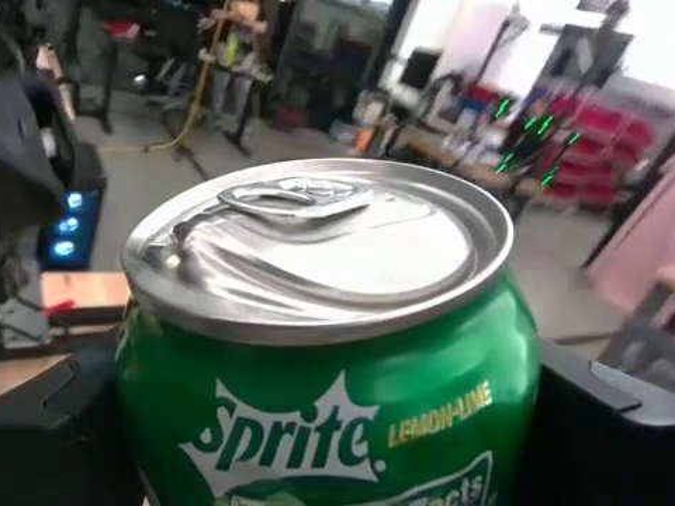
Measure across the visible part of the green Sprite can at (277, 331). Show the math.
Physical span ≈ 6.6 cm
Edges: (120, 331), (536, 331)
Apparent span = 536 - 120 = 416 px
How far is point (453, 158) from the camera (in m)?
2.873
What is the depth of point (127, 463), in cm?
7.5
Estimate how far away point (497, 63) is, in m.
3.514
